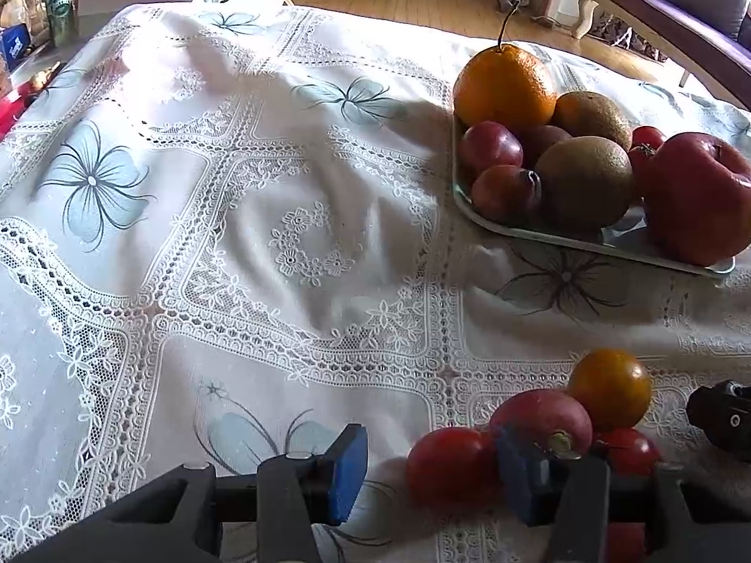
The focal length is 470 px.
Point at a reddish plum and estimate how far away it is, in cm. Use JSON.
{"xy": [541, 422], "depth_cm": 17.0}
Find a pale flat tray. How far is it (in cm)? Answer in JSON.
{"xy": [554, 239], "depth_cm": 23.6}
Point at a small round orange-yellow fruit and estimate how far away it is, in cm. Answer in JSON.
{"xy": [610, 387], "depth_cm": 19.0}
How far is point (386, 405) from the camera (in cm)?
19.6
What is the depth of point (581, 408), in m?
0.18
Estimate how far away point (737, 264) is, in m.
0.27
